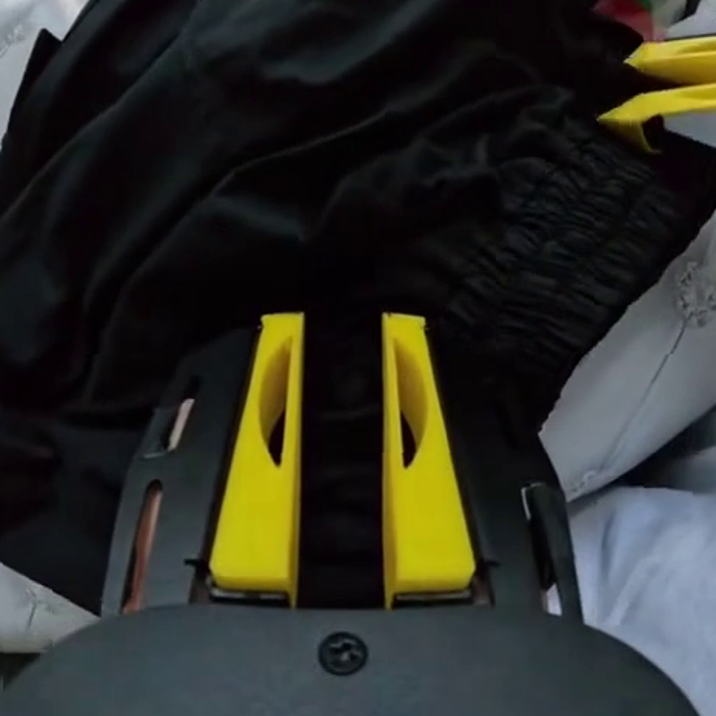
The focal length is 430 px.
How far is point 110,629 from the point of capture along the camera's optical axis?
0.159 feet

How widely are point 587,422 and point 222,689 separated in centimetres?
17.1

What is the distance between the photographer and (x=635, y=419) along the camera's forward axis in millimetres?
172

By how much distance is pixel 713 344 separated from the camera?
16.7cm

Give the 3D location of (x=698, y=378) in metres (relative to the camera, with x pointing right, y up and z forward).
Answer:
(0.162, -0.013, 0.170)

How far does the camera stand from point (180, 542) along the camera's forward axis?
6.6 cm

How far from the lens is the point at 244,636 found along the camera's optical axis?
0.163 feet

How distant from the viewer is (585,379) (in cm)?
16.7

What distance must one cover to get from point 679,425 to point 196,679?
0.737ft

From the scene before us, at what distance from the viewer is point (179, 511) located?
7.0cm

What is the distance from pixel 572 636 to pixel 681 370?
171 millimetres

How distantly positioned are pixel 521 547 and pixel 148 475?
0.069 meters

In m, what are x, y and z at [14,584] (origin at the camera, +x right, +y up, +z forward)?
(-0.185, -0.129, 0.173)

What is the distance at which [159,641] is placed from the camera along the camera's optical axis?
48 millimetres

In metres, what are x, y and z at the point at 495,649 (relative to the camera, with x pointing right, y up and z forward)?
(0.018, -0.039, 0.049)

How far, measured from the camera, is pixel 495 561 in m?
0.067

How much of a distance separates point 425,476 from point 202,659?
0.049 meters
